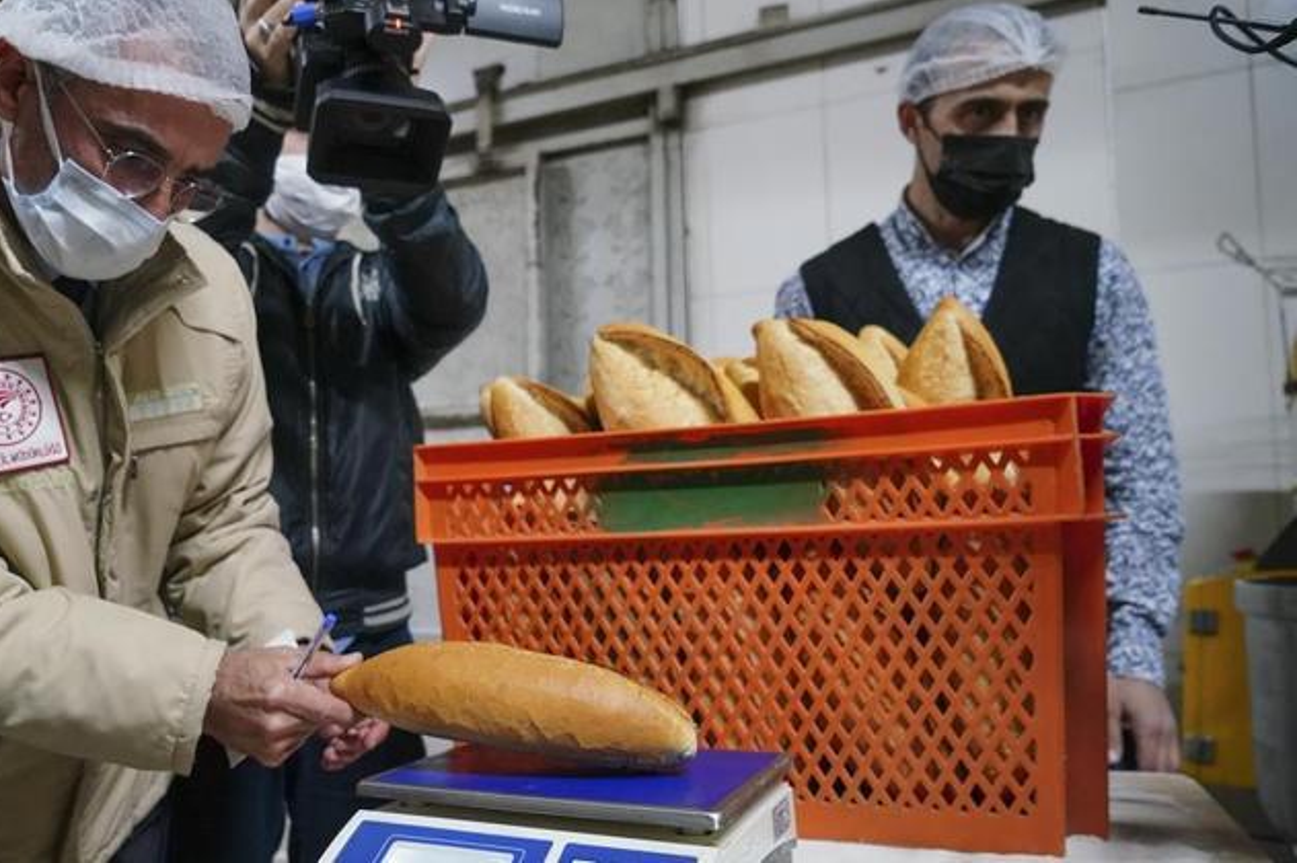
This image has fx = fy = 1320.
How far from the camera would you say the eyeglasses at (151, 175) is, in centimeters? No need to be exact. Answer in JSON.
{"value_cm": 116}
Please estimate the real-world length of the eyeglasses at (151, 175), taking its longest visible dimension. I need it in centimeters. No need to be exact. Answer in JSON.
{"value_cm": 18}
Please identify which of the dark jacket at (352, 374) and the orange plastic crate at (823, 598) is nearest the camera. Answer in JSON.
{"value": "orange plastic crate"}
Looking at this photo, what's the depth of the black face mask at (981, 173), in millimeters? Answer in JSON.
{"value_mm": 1565}
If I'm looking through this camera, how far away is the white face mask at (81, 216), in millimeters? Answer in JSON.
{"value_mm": 1131}
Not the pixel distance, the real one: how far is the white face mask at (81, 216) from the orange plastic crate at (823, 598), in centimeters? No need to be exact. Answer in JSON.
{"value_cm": 69}
